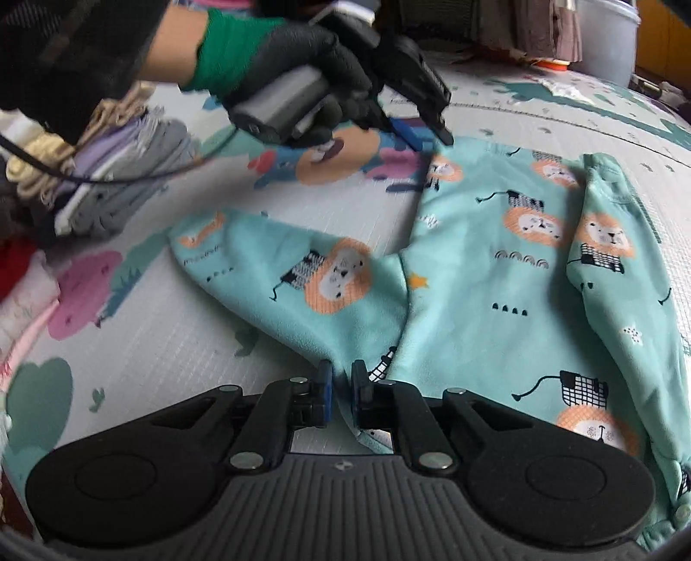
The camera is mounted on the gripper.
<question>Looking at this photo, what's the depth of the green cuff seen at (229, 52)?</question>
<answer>Around 147 mm</answer>
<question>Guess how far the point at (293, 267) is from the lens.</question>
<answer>Around 250 mm</answer>
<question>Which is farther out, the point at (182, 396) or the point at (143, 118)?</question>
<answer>The point at (143, 118)</answer>
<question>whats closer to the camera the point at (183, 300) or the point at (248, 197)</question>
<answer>The point at (183, 300)</answer>
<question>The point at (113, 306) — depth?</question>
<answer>Around 275 mm</answer>
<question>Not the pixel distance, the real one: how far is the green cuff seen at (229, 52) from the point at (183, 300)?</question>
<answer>Around 205 mm</answer>
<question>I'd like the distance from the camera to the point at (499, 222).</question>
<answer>Around 249 mm</answer>
